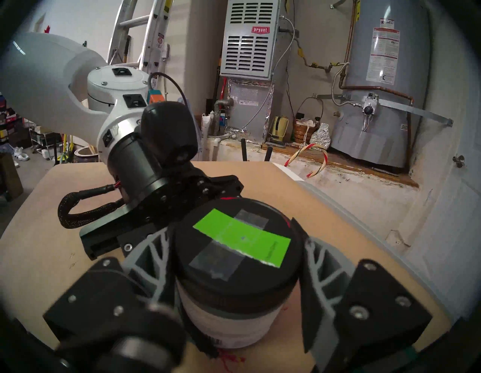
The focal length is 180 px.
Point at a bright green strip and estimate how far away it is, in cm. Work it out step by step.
Position in the image: (242, 241)
Opposite edges: (200, 220), (285, 254)
Span in pixels = sqrt((285 - 200)^2 + (254 - 220)^2) = 92 px
Real span: about 5.0 cm
Depth = focal length * real span / span in pixels = 180 * 5.0 / 92 = 9.8 cm
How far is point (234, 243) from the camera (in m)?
0.092
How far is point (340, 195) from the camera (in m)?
1.190
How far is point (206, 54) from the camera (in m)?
1.409
